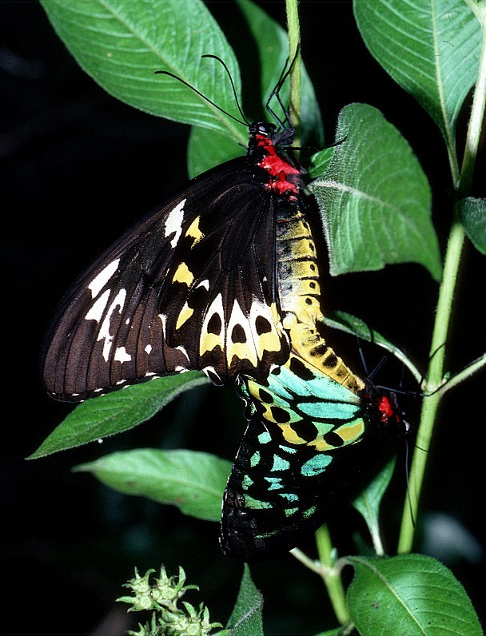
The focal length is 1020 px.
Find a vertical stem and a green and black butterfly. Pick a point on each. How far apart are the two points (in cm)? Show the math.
Vertical stem: pixel (442, 308), depth ≈ 26.4 cm
Green and black butterfly: pixel (301, 455), depth ≈ 29.6 cm
Gap in the image plane ≈ 5.5 cm
Depth gap = 29.6 - 26.4 = 3.2 cm
Total distance = sqrt(gap in the image plane^2 + depth gap^2) = sqrt(5.5^2 + 3.2^2) = 6.4 cm
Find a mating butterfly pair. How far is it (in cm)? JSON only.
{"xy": [230, 331], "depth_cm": 30.2}
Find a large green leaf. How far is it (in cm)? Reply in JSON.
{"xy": [375, 198], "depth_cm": 23.4}
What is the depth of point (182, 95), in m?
0.279
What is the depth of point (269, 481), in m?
0.295
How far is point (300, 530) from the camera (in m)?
0.285
